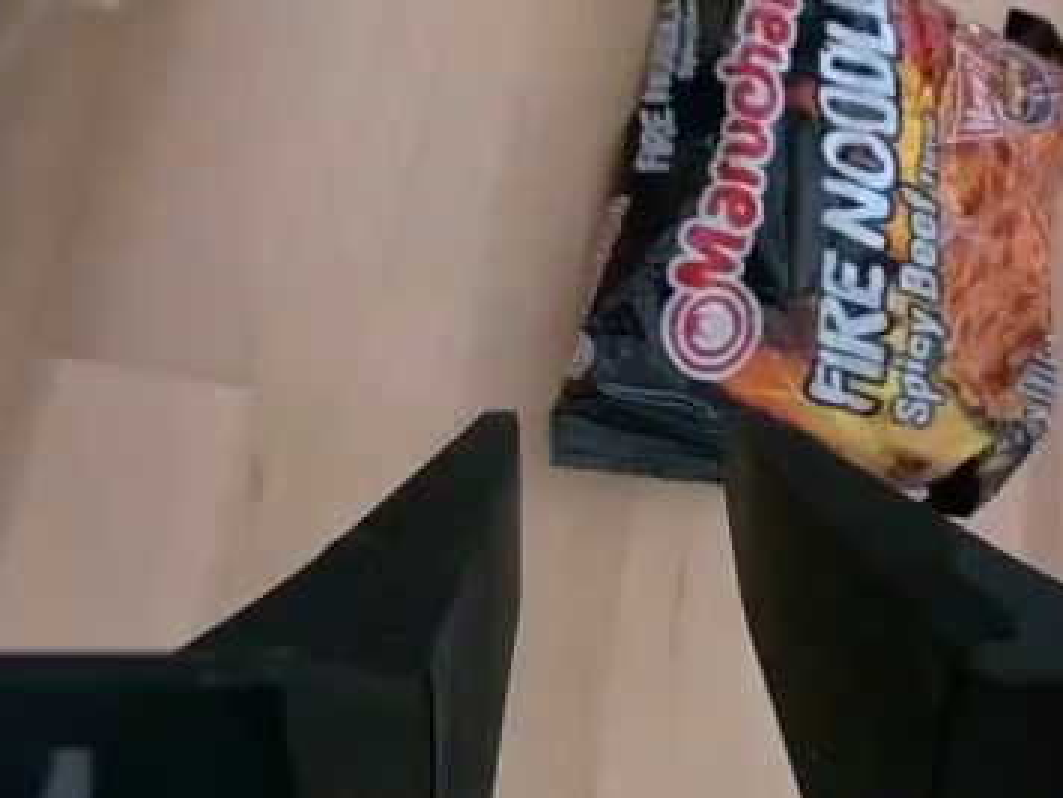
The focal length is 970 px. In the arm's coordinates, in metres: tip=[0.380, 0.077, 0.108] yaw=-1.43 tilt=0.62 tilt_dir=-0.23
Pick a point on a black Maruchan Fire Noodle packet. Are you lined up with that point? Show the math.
Black Maruchan Fire Noodle packet: pixel (849, 228)
Spot straight below the gripper: (456, 470)
Offset right in the picture ≈ 0.085 m
Offset up in the picture ≈ 0.055 m
Picture right, in the arm's axes = (cos(yaw), sin(yaw)) = (cos(-1.43), sin(-1.43)) = (0.140, -0.990)
Picture up, in the arm's axes = (-sin(yaw), cos(yaw)) = (0.990, 0.140)
Move = offset right * picture right + offset up * picture up = 0.085 * (0.140, -0.990) + 0.055 * (0.990, 0.140) = (0.066, -0.076) m
Target = tip + move = (0.380, 0.077) + (0.066, -0.076) = (0.446, 0.001) m
Distance to move = sqrt(0.066^2 + (-0.076)^2) = 0.101 m
Lined up (within 0.02 m)? 0.101 >= 0.02, so no
